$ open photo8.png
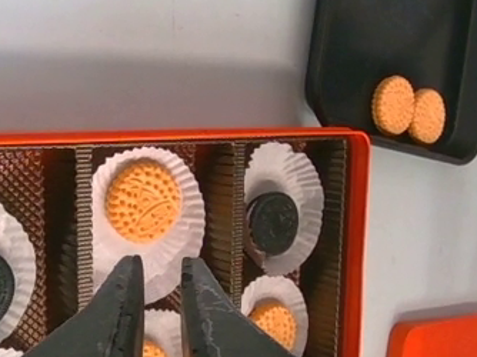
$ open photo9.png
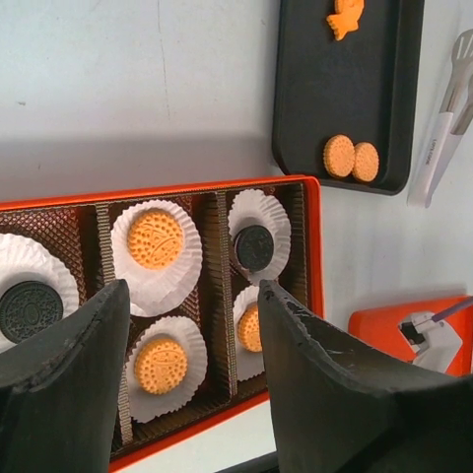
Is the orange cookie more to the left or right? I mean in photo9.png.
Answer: left
